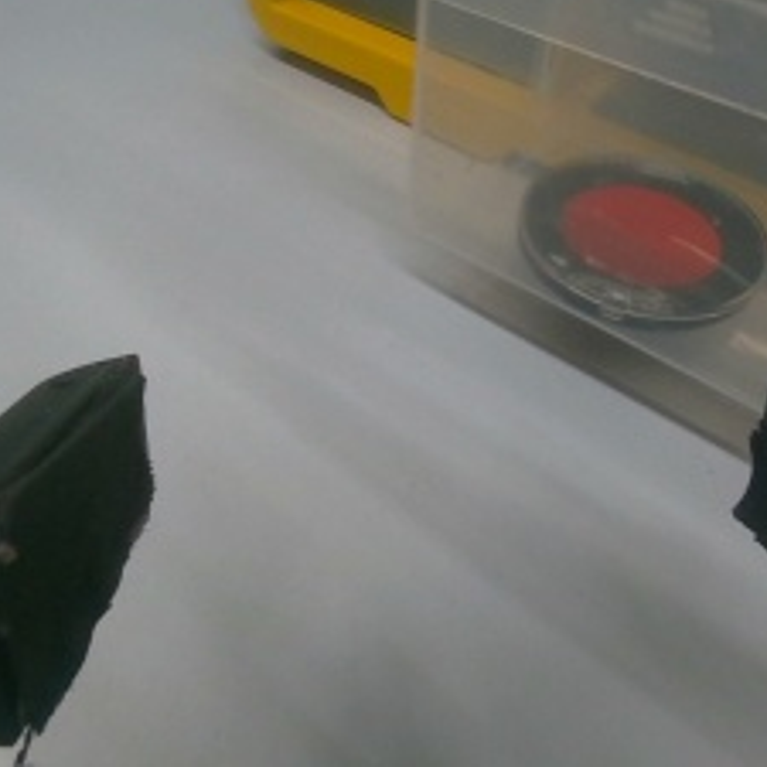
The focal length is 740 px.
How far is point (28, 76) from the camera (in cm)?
29.4
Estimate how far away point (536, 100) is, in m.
0.15
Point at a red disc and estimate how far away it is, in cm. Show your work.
Position in the image: (639, 233)
Edge pixels: (562, 216), (721, 256)
Size in the image = sqrt((721 - 562)^2 + (256 - 216)^2) = 164 px
Physical size: about 3.3 cm
Distance from the camera = focal length * physical size / size in the image = 740 * 3.3 / 164 = 14.9 cm
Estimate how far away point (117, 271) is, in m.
0.22
